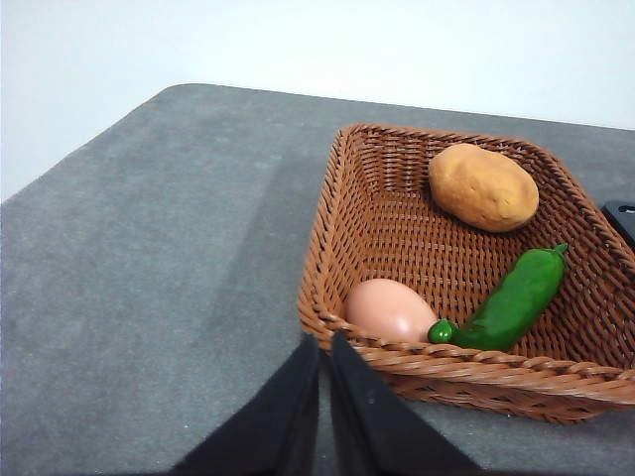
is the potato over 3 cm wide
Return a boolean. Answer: true
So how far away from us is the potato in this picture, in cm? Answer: 35.1 cm
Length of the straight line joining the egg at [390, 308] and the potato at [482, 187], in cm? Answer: 16.0 cm
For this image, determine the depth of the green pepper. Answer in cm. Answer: 26.7 cm
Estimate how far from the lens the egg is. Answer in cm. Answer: 24.1 cm
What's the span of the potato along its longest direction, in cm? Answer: 9.3 cm
